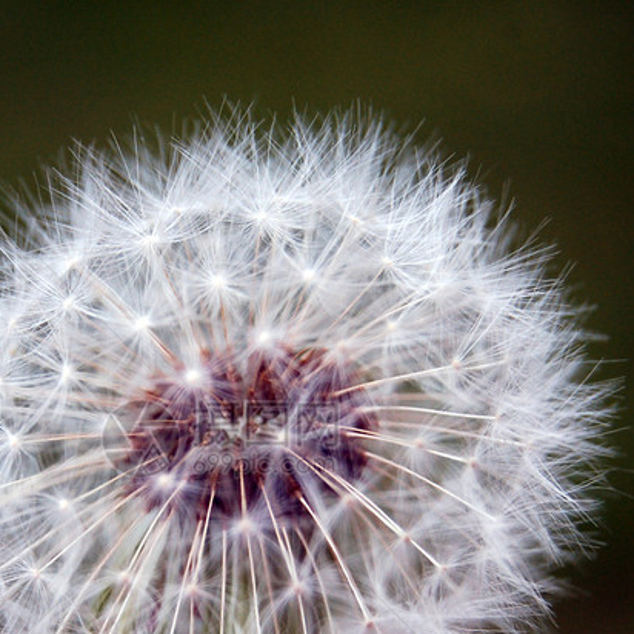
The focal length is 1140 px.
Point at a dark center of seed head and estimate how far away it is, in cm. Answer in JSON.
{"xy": [248, 437], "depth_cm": 6.6}
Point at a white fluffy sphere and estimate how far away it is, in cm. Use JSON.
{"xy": [245, 445], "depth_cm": 6.6}
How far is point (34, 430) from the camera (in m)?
0.073
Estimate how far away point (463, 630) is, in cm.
7.0
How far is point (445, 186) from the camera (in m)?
0.075
